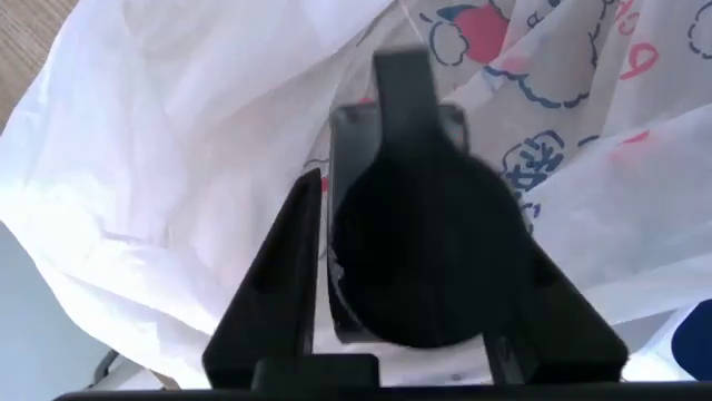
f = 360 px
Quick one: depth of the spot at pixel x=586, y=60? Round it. 19 centimetres.
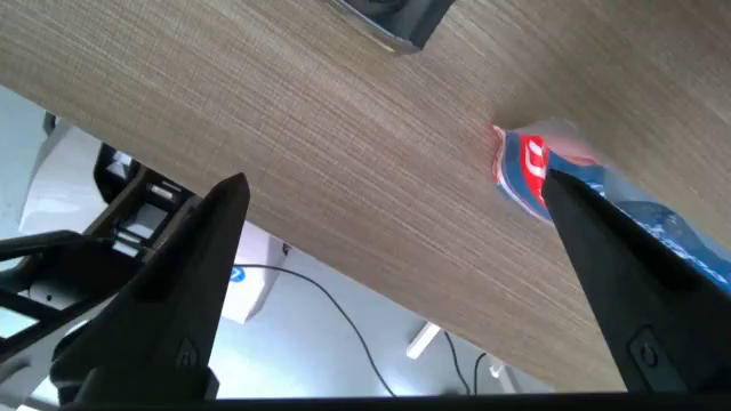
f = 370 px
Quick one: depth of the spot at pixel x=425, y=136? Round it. 27 centimetres.
